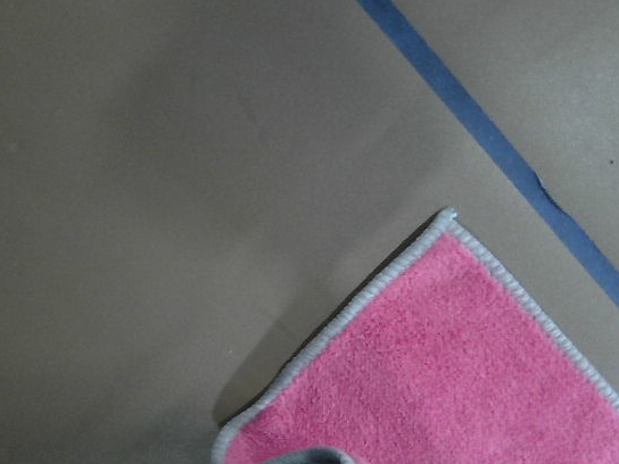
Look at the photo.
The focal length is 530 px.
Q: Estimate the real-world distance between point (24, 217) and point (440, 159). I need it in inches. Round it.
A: I get 7 in.
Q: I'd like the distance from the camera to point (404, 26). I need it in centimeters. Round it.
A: 21 cm from the camera.
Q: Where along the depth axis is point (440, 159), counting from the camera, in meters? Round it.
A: 0.22 m or so.
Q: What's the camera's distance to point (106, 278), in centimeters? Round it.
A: Its depth is about 21 cm.
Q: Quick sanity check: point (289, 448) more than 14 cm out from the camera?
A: yes
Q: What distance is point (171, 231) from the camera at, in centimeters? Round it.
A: It's roughly 21 cm from the lens.
